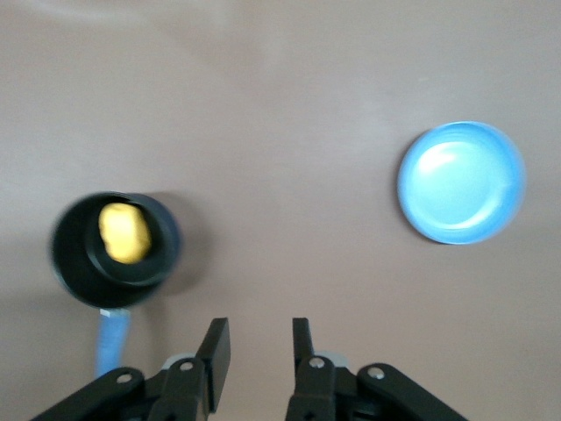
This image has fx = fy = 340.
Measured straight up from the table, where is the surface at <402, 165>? Its height is 0.016 m.
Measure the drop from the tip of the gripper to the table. The drop is 0.399 m.
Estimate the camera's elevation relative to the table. It's 0.557 m up.
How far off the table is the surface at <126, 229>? It's 0.051 m up.
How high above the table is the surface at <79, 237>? Its height is 0.031 m.
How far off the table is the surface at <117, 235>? It's 0.051 m up.
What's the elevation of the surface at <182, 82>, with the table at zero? Its height is 0.000 m.
